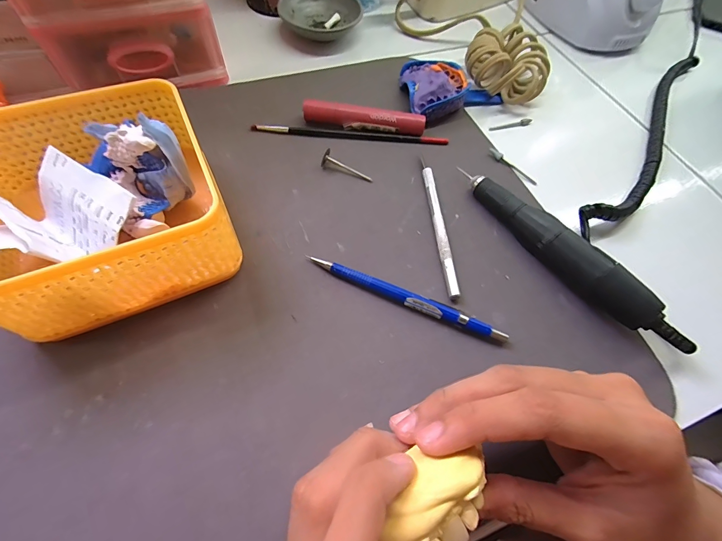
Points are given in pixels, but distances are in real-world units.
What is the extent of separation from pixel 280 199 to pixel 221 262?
0.247 ft

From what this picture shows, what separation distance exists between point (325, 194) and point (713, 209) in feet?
1.14

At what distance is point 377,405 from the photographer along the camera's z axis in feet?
0.65

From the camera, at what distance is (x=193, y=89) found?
326 mm

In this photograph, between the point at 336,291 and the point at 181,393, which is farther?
the point at 336,291

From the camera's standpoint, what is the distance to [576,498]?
0.14m

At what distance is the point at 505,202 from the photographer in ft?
0.82

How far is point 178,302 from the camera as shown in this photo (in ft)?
0.72

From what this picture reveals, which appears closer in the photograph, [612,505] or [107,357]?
[612,505]

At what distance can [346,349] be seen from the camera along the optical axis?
211 mm

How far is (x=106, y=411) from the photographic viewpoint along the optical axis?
0.615 ft

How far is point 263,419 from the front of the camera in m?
0.19

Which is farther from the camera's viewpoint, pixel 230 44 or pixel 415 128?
pixel 230 44

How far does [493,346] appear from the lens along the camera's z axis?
0.22 metres

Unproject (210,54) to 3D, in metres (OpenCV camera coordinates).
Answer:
(-0.139, -0.200, 0.316)

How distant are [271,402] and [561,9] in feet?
1.71

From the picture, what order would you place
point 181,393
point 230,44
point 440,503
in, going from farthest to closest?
point 230,44 > point 181,393 > point 440,503

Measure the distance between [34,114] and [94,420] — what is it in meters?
0.19

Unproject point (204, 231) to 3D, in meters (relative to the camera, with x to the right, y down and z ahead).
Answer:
(-0.085, -0.021, 0.185)

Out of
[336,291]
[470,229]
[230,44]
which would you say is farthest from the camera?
[230,44]

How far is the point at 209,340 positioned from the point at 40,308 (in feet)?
0.27

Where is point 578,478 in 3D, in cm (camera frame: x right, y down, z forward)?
(9.0, 8.6, 14.1)

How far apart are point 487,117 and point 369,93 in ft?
0.38
